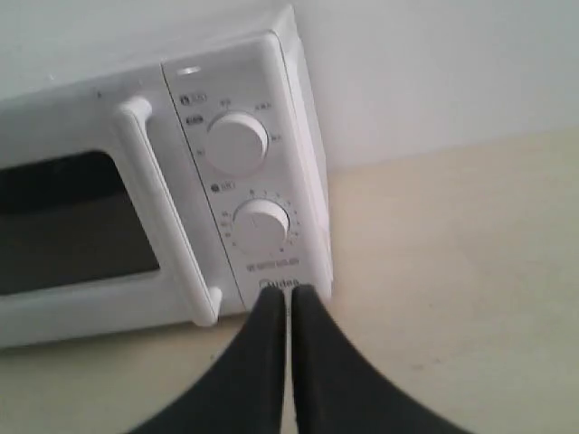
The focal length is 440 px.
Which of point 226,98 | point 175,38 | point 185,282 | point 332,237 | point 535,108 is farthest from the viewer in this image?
point 535,108

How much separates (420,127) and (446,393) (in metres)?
0.424

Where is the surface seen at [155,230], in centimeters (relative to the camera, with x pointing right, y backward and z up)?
(-10.3, -34.7, -2.5)

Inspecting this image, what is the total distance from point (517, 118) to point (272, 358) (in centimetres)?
66.9

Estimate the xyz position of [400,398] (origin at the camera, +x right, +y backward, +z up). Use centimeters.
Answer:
(1.7, -6.9, -3.1)

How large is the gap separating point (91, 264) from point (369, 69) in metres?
0.428

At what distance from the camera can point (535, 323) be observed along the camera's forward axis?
35.3 centimetres

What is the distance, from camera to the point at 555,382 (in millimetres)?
304

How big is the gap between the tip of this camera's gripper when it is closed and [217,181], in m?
0.237

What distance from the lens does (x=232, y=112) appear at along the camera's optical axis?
0.319 meters

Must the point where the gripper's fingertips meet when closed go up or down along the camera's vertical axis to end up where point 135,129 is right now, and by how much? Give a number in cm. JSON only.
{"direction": "up", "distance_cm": 7.9}

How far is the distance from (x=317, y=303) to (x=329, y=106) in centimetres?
56.5

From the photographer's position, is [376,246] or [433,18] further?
[433,18]

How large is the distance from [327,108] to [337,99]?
0.062 feet

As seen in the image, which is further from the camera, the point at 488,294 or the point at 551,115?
the point at 551,115

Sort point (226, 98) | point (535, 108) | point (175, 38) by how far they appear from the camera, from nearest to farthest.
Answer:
point (226, 98) < point (175, 38) < point (535, 108)

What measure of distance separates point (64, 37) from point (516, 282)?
618 millimetres

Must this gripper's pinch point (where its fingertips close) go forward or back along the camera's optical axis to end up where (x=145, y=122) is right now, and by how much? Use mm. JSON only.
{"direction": "forward", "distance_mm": 188}

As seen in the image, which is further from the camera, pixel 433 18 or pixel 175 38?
pixel 433 18

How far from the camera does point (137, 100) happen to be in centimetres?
31.2

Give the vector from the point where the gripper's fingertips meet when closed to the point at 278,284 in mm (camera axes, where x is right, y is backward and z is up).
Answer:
(-10, -270, -42)

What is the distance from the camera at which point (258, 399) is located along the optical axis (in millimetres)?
68

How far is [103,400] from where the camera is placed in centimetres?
38.4

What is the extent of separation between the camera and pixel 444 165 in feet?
2.094

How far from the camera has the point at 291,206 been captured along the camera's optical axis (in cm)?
35.3

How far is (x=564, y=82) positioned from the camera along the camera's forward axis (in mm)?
616

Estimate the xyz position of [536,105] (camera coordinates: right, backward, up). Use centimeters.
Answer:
(35.0, -63.3, 13.1)
